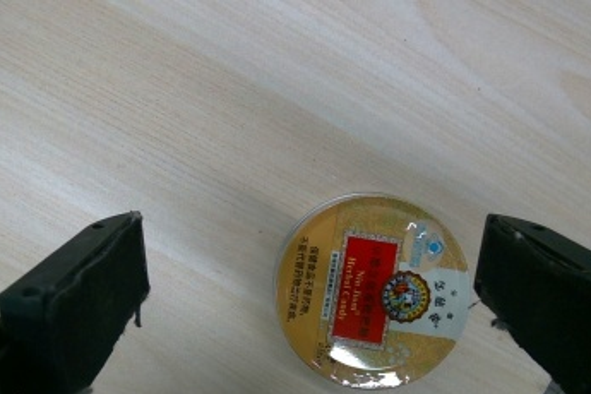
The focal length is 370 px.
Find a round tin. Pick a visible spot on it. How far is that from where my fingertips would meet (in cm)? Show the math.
Where the fingertips would meet: pixel (308, 227), depth ≈ 11.2 cm
Round tin: pixel (374, 283), depth ≈ 12.5 cm
Ahead = object depth - fingertip depth = 12.5 - 11.2 = 1.3 cm
Right of the fingertips ≈ 2.3 cm
Down from the fingertips ≈ 2.0 cm
Straight-line distance = sqrt(ahead^2 + right^2 + down^2) = sqrt(1.3^2 + 2.3^2 + 2.0^2) = 3.3 cm
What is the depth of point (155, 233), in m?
0.154
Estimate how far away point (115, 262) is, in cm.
7.9
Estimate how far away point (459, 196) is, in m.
0.152
